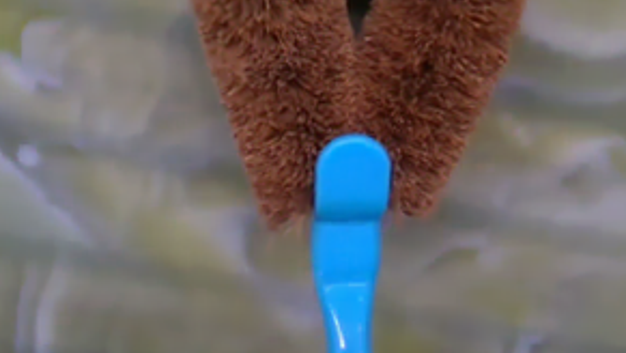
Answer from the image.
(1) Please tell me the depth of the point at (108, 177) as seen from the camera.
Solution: Depth: 0.292 m.
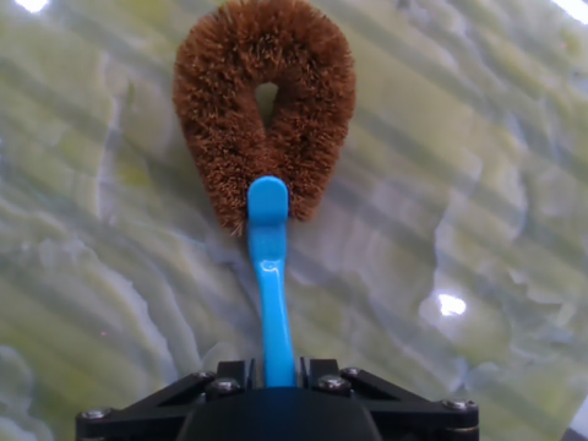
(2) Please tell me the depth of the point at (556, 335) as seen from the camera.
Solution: Depth: 0.284 m.
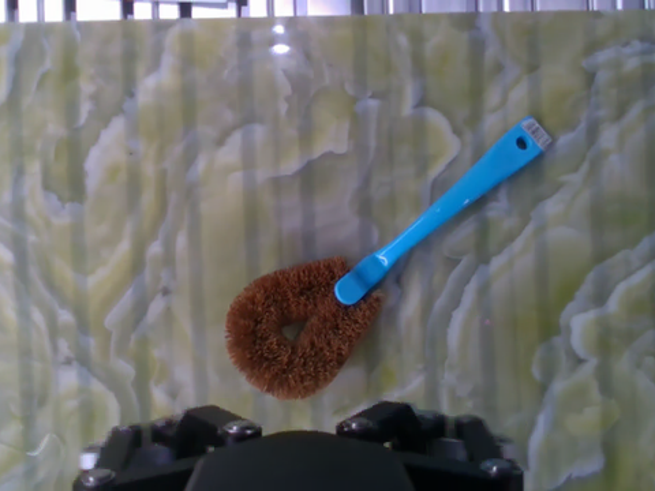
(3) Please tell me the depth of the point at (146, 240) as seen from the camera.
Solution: Depth: 0.425 m.
